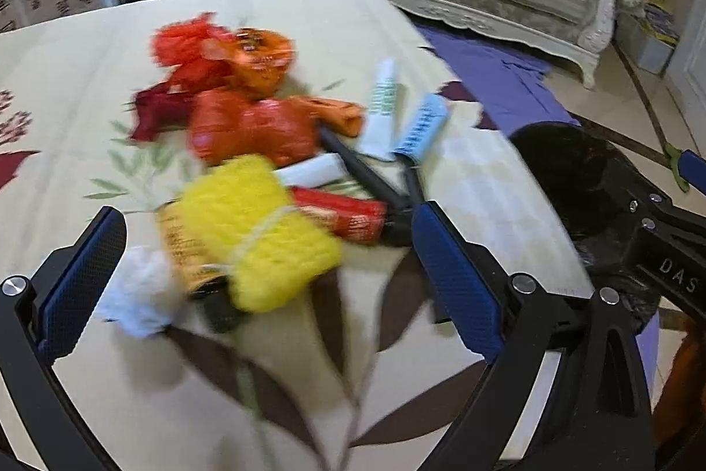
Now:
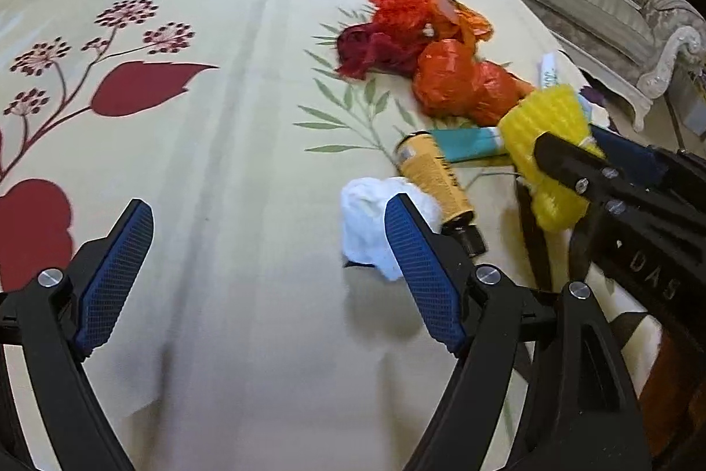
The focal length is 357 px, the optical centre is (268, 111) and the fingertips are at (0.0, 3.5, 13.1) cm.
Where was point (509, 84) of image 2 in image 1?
[303, 116]
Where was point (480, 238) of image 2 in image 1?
[229, 302]
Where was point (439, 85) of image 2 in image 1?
[197, 142]
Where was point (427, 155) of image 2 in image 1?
[168, 225]
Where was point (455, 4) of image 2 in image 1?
[251, 40]
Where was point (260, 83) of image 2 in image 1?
[67, 161]
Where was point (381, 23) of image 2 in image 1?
[173, 80]
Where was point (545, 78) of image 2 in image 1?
[375, 90]
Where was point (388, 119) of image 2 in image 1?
[164, 180]
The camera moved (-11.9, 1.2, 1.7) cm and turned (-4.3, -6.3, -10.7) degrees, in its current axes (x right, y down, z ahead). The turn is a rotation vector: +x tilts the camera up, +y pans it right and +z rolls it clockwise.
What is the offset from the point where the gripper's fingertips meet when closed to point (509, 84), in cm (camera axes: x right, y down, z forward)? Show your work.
Same point in image 1: (303, 116)
Lens distortion: too large to triangulate
Depth by eye ≈ 19.9 cm
Right of the camera ≈ 16.2 cm
Down from the camera ≈ -1.8 cm
From the fingertips = (right, down, depth) - fingertips = (16.2, -1.8, 19.9) - (0.0, 3.5, 13.1) = (16.2, -5.3, 6.8) cm
Between the fingers? no
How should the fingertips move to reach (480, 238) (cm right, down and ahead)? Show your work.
Same point in image 1: (229, 302)
Lens distortion: too large to triangulate
Depth by eye ≈ 13.5 cm
Right of the camera ≈ 9.7 cm
Down from the camera ≈ 5.8 cm
From the fingertips = (right, down, depth) - fingertips = (9.7, 5.8, 13.5) - (0.0, 3.5, 13.1) = (9.7, 2.3, 0.4) cm
Between the fingers? no
